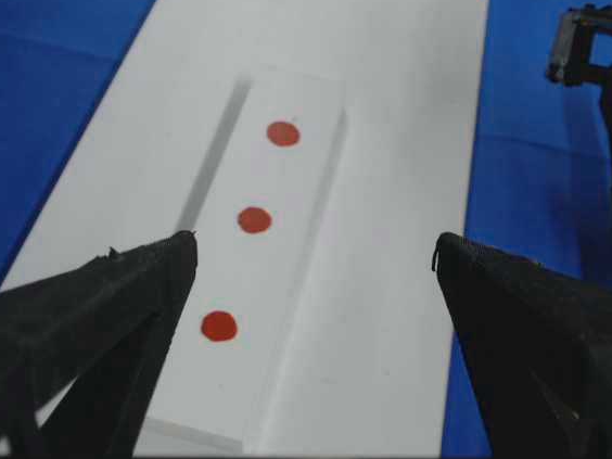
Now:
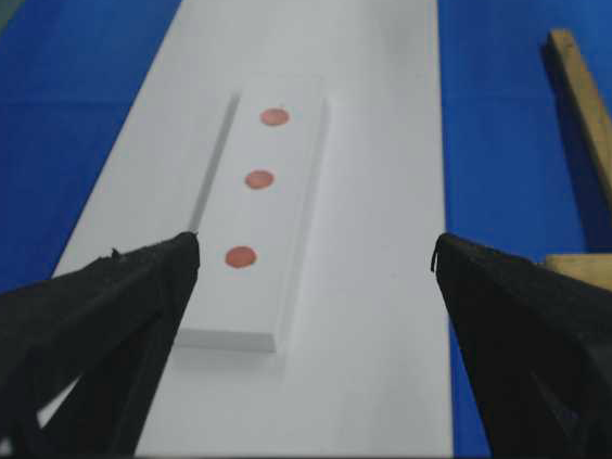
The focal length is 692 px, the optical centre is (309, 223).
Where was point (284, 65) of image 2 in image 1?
[302, 50]
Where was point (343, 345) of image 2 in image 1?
[319, 455]
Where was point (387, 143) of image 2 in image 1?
[405, 187]
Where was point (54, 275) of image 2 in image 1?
[0, 294]
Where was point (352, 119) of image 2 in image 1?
[369, 145]
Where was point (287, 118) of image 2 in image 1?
[296, 138]
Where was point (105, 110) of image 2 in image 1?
[85, 66]
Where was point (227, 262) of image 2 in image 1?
[203, 331]
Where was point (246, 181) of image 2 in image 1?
[239, 221]
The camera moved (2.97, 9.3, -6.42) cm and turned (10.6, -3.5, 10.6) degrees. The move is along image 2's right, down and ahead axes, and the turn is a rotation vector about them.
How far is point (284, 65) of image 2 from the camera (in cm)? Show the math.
In image 1: (302, 50)
Lens distortion: small
With the camera's turn undone = (302, 50) rotated by (-10.6, 3.5, -10.6) degrees = (325, 181)
Shift in y = 181 - 65 = 116 px
Pixels from centre = 181 - 223 = -42 px
Depth = (focal length * move down - pixels from centre * move ahead) / shift = (692 * 9.3 - (-42) * (-6.42)) / 116 = (6435.6 - 269.64) / 116 = 6165.96 / 116 = 53.2 cm
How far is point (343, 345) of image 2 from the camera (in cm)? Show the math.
In image 1: (319, 455)
Lens distortion: small
With the camera's turn undone = (319, 455) rotated by (-10.6, 3.5, -10.6) degrees = (423, 599)
Shift in y = 599 - 345 = 254 px
Pixels from centre = 599 - 223 = 376 px
Depth = (focal length * move down - pixels from centre * move ahead) / shift = (692 * 9.3 - 376 * (-6.42)) / 254 = (6435.6 - (-2413.92)) / 254 = 8849.52 / 254 = 34.8 cm
